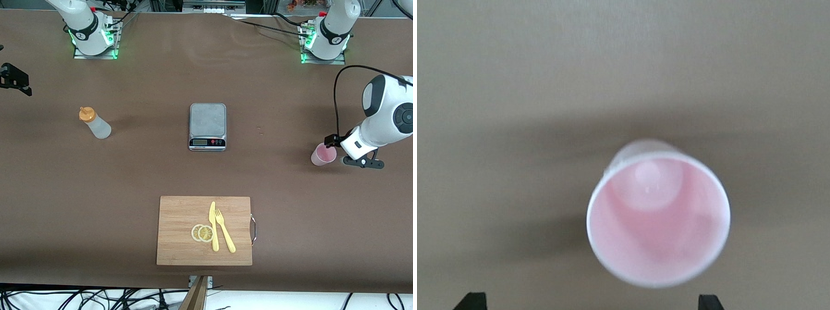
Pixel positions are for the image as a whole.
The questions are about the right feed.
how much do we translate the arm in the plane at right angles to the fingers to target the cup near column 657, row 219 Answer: 0.040 metres to the right; 0.015 metres up
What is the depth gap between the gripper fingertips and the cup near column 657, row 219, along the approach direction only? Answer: 0.103 metres
